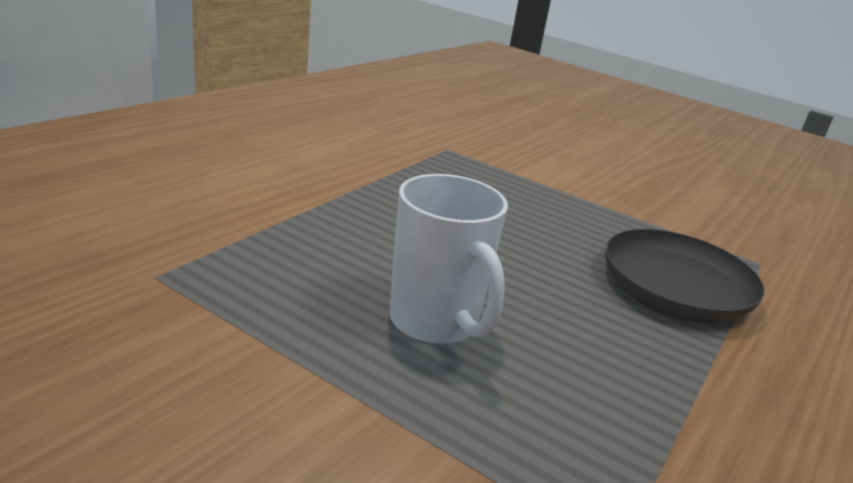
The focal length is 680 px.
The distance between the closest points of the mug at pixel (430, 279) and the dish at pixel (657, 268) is 13.0 cm.
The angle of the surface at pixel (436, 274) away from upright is 2°.
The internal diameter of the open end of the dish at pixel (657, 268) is 13.1 cm.
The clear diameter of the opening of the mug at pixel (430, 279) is 6.9 cm.
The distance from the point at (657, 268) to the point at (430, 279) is 25.9 cm.
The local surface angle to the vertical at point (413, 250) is 2°.
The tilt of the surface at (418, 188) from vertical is 1°.
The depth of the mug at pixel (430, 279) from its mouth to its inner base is 9.6 cm.
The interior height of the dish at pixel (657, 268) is 1.7 cm.
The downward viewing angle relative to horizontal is 28°.
